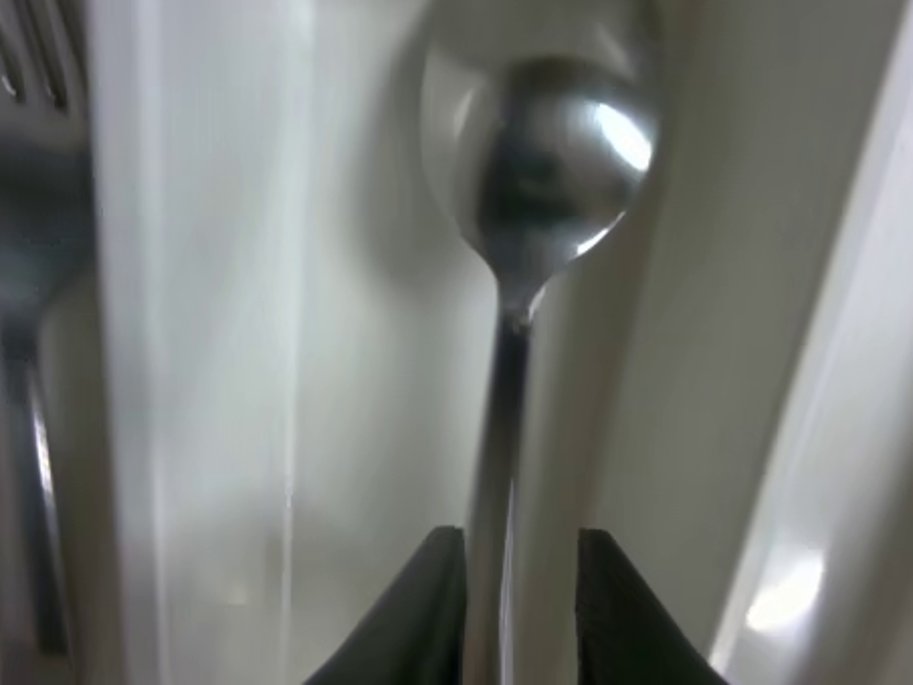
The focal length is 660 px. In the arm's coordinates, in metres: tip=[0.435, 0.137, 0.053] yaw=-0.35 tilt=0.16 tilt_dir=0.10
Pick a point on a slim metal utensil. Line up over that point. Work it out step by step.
Slim metal utensil: at (9, 77)
Spot straight below the gripper: (476, 382)
Gap right in the image ≈ -0.082 m
Gap up in the image ≈ 0.065 m
Image right, in the arm's axes = (cos(yaw), sin(yaw)) = (cos(-0.35), sin(-0.35)) = (0.939, -0.343)
Image up, in the arm's axes = (-sin(yaw), cos(yaw)) = (0.343, 0.939)
Move = gap right × image right + gap up × image up = -0.082 × (0.939, -0.343) + 0.065 × (0.343, 0.939) = (-0.055, 0.089) m
Goal = tip + move = (0.435, 0.137) + (-0.055, 0.089) = (0.380, 0.226) m
Length of the move = √((-0.055)² + 0.089²) = 0.105 m
Lined up already (within 0.02 m)? 0.105 ≥ 0.02, so no
